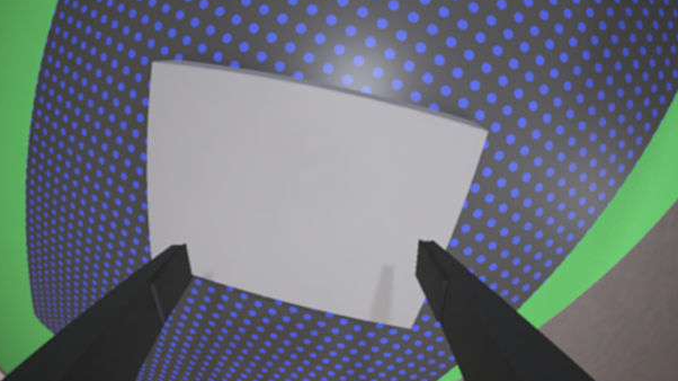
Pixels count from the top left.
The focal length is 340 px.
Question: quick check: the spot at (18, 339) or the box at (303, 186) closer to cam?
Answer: Going with the box at (303, 186).

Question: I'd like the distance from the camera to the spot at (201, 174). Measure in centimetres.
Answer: It's about 17 centimetres away.

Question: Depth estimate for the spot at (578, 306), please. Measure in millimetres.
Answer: It's roughly 962 millimetres from the lens.

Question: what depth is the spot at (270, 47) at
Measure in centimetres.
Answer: Approximately 17 centimetres.

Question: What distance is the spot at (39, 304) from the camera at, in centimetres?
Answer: The camera is 29 centimetres from the spot at (39, 304).

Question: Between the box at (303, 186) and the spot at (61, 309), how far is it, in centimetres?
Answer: approx 35 centimetres

